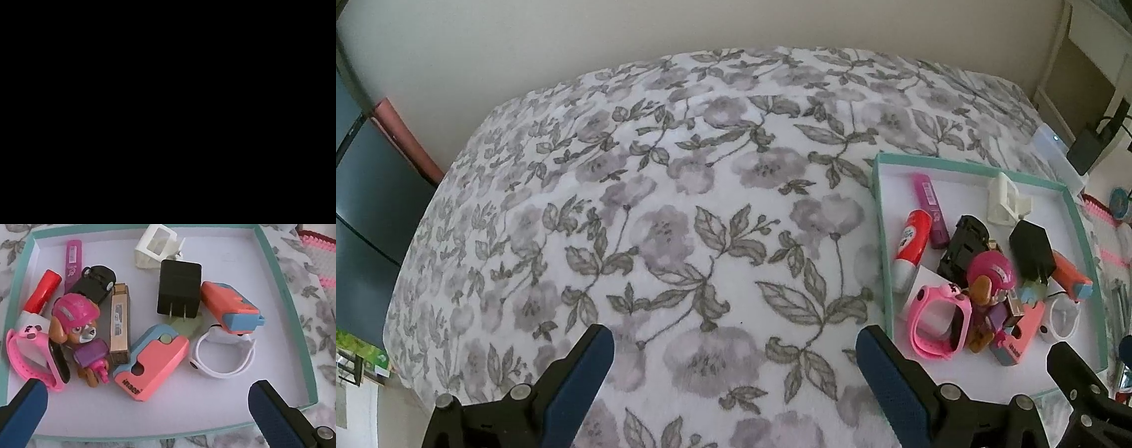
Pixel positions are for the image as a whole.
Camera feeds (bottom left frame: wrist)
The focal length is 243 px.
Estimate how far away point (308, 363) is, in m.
0.19
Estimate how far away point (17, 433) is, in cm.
7.4
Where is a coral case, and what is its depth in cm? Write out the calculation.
Pixel: (151, 363)
Edge pixels: (125, 391), (175, 331)
Size in the image = √((175 − 125)² + (391 − 331)²) = 78 px
True size ≈ 6.9 cm
Depth = focal length × true size ÷ size in the image = 243 × 6.9 ÷ 78 = 21.5 cm
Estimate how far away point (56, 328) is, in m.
0.18
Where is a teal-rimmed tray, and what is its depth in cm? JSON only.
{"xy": [284, 284], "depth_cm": 23.6}
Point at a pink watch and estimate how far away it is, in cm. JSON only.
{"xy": [31, 359], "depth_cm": 20.1}
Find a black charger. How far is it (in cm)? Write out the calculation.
Pixel: (179, 288)
Edge pixels: (158, 287), (200, 290)
Size in the image = √((200 − 158)² + (290 − 287)²) = 42 px
True size ≈ 3.8 cm
Depth = focal length × true size ÷ size in the image = 243 × 3.8 ÷ 42 = 22.0 cm
